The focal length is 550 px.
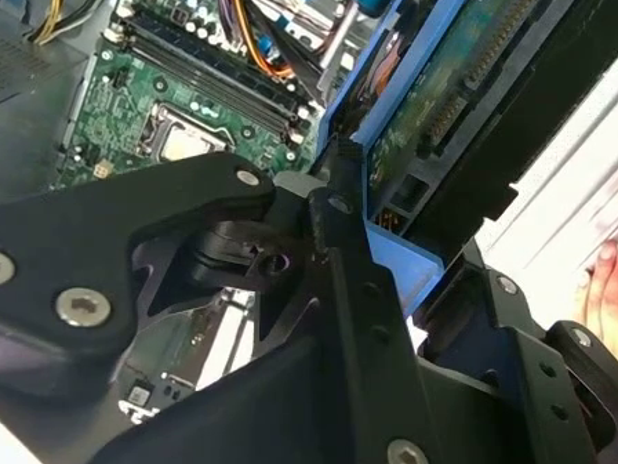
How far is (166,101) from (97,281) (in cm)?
38.6

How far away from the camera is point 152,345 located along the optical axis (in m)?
0.445

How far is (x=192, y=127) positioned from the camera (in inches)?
17.43

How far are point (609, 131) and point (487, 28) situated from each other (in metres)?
0.374

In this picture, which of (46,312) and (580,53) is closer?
(46,312)

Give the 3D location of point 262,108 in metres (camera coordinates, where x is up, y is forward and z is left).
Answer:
(0.095, 0.423, 0.035)

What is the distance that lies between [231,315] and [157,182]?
44.1 centimetres

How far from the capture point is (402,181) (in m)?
0.128

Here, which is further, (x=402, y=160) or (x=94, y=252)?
(x=402, y=160)

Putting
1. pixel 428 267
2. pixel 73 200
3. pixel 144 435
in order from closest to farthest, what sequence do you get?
pixel 144 435
pixel 73 200
pixel 428 267

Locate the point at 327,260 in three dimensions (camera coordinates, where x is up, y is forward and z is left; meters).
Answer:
(-0.005, 0.098, -0.003)

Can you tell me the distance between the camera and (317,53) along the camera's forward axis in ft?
1.163

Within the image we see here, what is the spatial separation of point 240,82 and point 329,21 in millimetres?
95

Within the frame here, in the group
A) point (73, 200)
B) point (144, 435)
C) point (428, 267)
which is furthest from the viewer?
point (428, 267)

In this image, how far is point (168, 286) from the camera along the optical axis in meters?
0.108

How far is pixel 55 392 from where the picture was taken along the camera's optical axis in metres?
0.070

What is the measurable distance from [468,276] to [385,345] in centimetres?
6.0

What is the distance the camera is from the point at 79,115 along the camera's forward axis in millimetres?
456

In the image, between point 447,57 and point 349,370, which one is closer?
point 349,370

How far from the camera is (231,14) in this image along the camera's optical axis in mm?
350

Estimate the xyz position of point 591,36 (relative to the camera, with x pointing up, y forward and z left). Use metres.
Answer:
(0.038, 0.101, -0.055)

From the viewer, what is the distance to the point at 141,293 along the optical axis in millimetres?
99

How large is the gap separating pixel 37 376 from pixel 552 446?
69 mm
